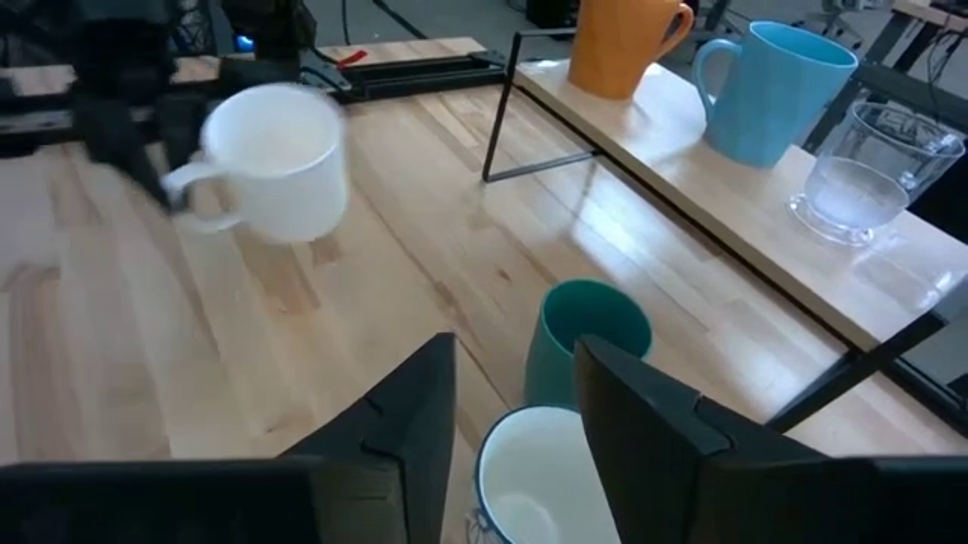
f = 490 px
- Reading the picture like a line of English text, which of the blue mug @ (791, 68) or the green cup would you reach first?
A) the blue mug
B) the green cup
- B
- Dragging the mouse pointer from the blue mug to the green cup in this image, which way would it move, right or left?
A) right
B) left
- B
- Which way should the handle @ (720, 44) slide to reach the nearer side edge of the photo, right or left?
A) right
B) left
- A
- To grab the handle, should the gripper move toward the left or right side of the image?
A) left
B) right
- B
